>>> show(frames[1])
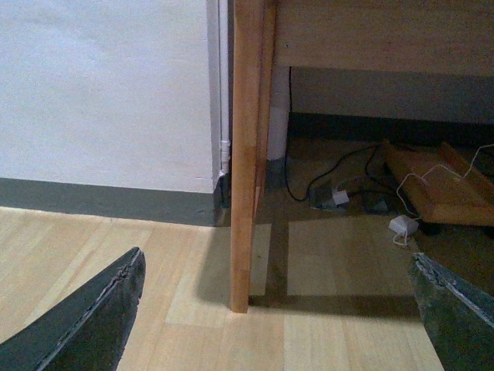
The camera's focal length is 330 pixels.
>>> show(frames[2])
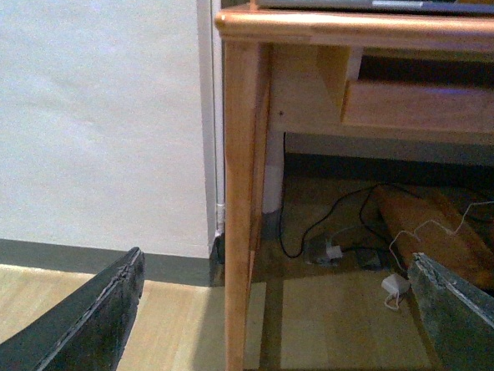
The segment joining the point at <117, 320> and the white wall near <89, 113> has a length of 28.8in.
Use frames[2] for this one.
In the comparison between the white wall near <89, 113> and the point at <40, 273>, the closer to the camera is the white wall near <89, 113>.
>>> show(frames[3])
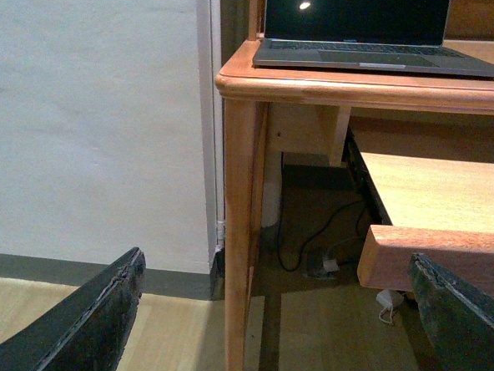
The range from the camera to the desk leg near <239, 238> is 19.2in.
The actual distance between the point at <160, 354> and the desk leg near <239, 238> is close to 20.9in.
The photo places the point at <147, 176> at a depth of 30.7in.
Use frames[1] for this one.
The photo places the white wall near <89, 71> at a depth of 28.2in.
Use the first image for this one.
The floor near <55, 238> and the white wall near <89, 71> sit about 17.7in from each other.
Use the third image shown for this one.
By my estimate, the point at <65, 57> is 25.8in from the camera.
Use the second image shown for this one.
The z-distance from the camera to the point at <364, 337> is 34.1in.
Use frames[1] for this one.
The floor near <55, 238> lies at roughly 34.4in from the camera.
